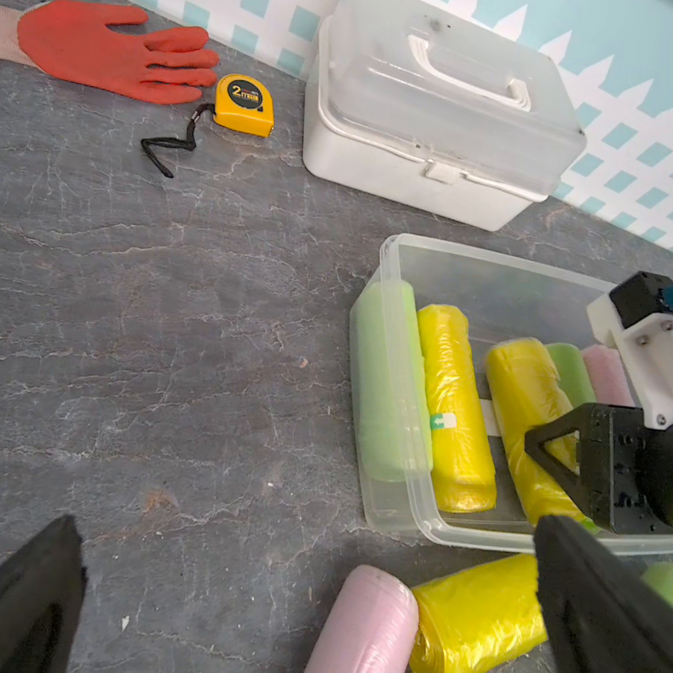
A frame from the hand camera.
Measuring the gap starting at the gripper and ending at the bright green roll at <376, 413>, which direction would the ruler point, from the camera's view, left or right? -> right
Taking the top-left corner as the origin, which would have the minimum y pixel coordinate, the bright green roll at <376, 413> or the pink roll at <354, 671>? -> the bright green roll
